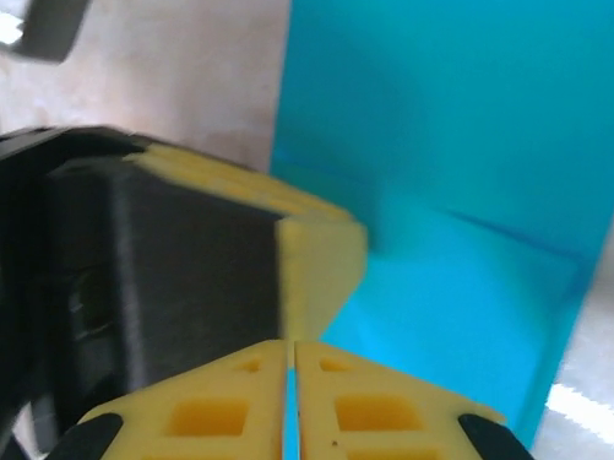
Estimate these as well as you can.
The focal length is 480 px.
Operator: Does aligning the hand with the creased teal-blue paper sheet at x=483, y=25 involve moving right? Answer yes or no.
Robot: yes
Operator: Measured only along the gripper's pointing direction, how far away from the fingertips is the creased teal-blue paper sheet?
Robot: 46 millimetres
Operator: Which way in the onboard image, up or down, gets the tool pointing at the creased teal-blue paper sheet?
Robot: up
